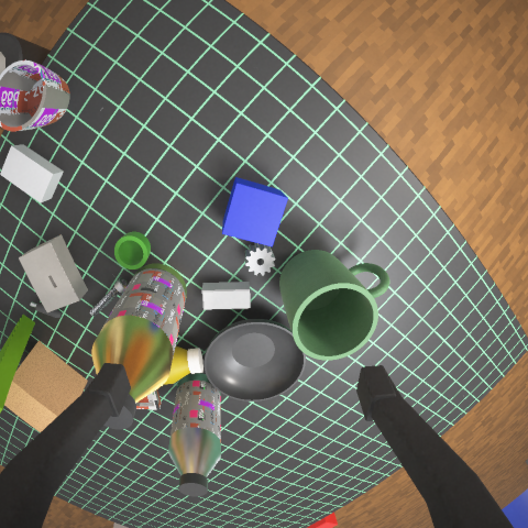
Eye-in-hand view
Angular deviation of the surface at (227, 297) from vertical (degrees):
89
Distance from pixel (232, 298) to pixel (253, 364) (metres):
0.11
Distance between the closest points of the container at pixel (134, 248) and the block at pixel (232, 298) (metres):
0.07
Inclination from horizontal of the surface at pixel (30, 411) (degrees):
0
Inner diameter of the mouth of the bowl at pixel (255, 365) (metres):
0.12
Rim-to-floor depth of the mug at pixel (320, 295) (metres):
0.09
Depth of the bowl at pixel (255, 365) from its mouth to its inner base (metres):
0.03
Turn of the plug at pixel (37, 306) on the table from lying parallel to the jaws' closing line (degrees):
20
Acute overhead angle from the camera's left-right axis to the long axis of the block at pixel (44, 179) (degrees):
35
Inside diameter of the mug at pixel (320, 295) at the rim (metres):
0.07
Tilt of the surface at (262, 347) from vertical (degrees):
90
